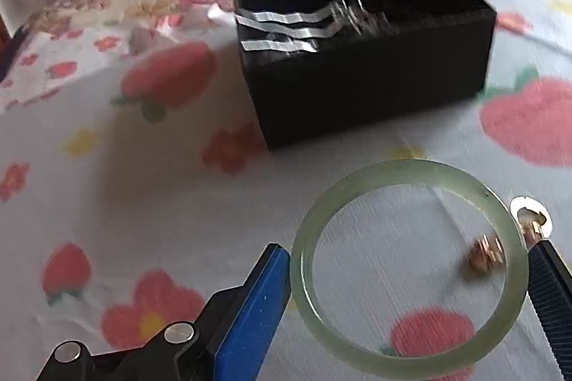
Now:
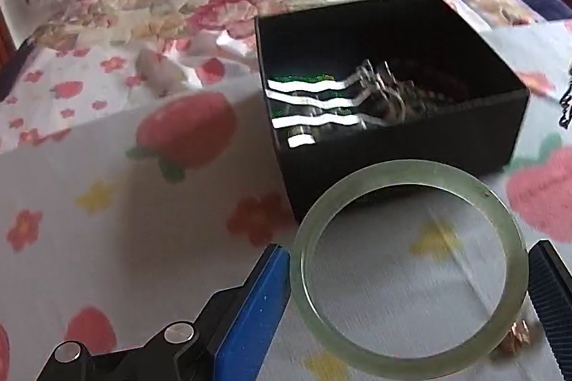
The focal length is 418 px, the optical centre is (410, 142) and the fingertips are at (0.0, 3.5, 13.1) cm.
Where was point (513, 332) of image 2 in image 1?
[485, 250]
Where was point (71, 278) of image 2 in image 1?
[52, 219]
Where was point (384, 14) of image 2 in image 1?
out of view
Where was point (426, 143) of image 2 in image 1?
[396, 66]
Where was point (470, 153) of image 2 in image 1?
[439, 76]
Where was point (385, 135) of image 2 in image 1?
[353, 52]
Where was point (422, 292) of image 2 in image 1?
[391, 212]
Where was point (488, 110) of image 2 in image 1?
[455, 31]
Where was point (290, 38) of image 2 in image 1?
out of view
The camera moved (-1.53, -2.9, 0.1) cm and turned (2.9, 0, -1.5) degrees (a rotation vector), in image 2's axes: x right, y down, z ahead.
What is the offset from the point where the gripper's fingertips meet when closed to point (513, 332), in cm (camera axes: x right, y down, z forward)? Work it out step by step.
In image 1: (485, 250)
Lens distortion: too large to triangulate
Depth by eye ≈ 16.8 cm
Right of the camera ≈ 4.6 cm
Down from the camera ≈ 8.5 cm
From the fingertips = (right, down, depth) - fingertips = (4.6, 8.5, 16.8) - (0.0, 3.5, 13.1) = (4.6, 5.0, 3.7) cm
Is that point where the fingertips would close? no
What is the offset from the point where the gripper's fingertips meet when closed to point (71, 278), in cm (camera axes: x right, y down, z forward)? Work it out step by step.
In image 1: (52, 219)
Lens distortion: too large to triangulate
Depth by eye ≈ 16.6 cm
Right of the camera ≈ -18.9 cm
Down from the camera ≈ 7.6 cm
From the fingertips = (right, down, depth) - fingertips = (-18.9, 7.6, 16.6) - (0.0, 3.5, 13.1) = (-18.9, 4.1, 3.5) cm
Is that point where the fingertips would close? no
